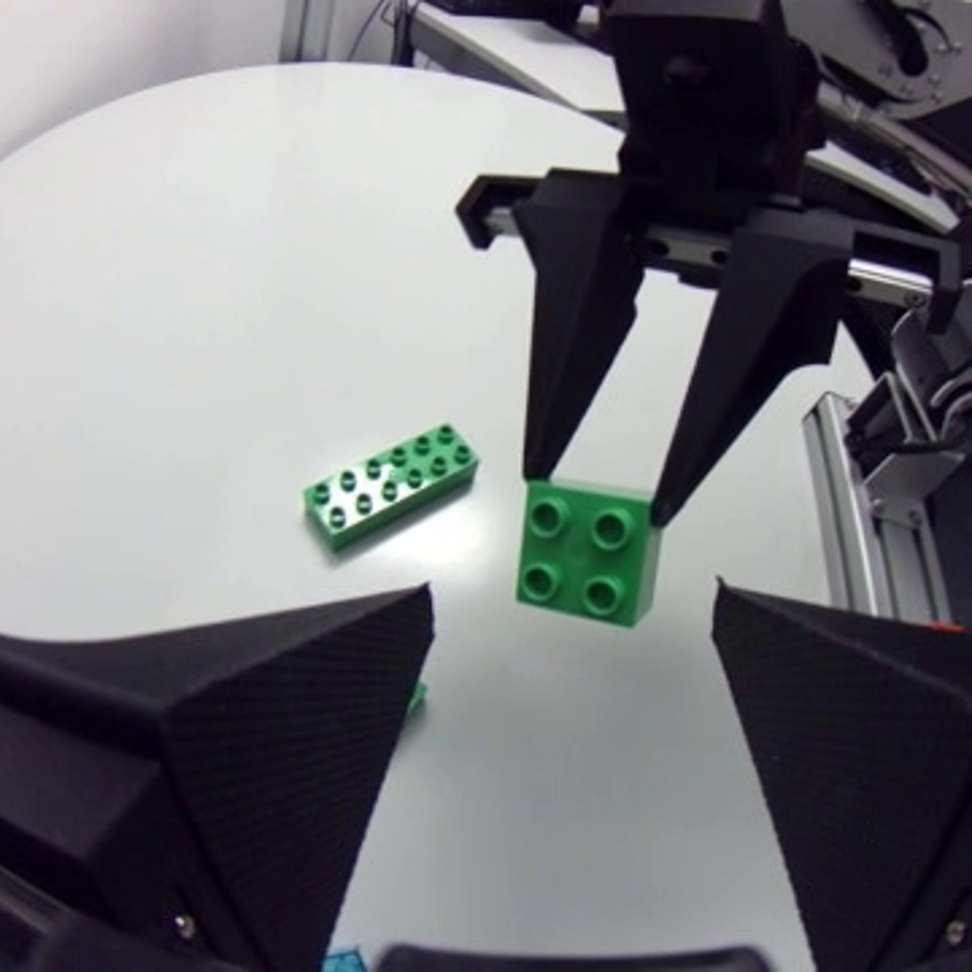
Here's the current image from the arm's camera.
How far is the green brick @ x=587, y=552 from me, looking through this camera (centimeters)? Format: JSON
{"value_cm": 14.4}
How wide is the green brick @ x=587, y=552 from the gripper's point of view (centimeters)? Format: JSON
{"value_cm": 3.2}
